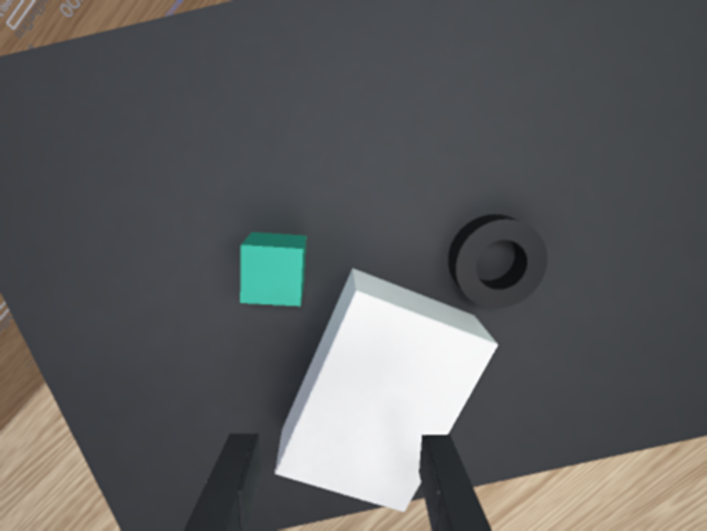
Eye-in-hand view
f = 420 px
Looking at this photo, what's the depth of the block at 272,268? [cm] 23
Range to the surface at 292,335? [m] 0.28
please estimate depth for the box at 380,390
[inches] 10
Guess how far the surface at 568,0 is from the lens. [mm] 234
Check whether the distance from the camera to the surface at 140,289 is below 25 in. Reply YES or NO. YES
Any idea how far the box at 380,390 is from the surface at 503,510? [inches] 7
